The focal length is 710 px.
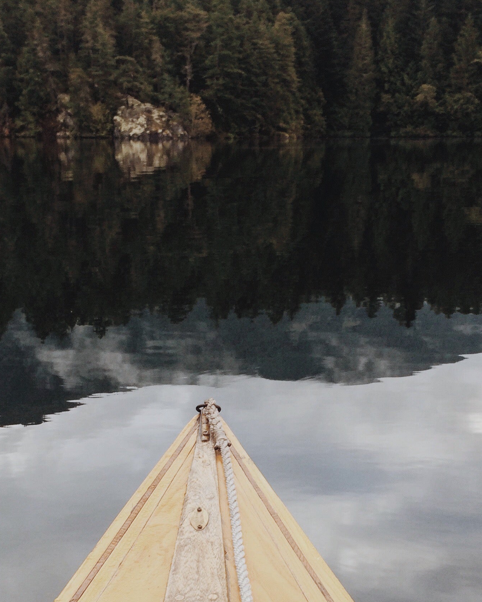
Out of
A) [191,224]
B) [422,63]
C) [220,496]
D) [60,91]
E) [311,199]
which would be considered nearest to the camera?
[220,496]

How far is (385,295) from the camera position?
14.1 metres

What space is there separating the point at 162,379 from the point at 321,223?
12838 millimetres

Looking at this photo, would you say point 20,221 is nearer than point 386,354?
No

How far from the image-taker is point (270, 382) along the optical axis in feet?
31.5

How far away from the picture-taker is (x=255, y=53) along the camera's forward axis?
74920 millimetres

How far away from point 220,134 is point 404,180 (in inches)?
1780

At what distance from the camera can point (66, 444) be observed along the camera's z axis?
731 centimetres

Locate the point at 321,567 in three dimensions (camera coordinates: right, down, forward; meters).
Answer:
(0.43, 1.42, 3.67)

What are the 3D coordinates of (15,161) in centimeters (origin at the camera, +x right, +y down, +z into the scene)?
(-1372, -834, 4443)

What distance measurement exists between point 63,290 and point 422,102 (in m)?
74.0

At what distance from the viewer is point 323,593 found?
331 cm

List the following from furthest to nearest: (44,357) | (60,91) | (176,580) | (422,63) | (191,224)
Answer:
(422,63)
(60,91)
(191,224)
(44,357)
(176,580)

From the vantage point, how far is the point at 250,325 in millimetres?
12201

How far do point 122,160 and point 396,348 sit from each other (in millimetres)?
37954

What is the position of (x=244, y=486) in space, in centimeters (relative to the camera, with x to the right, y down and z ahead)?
(2, 115, 430)

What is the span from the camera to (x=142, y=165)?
42.6 m

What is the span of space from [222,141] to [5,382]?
67891 millimetres

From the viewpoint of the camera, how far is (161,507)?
12.9 feet

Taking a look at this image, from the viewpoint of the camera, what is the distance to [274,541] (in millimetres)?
3658

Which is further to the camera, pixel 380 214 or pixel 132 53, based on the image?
pixel 132 53

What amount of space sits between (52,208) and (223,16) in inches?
2192
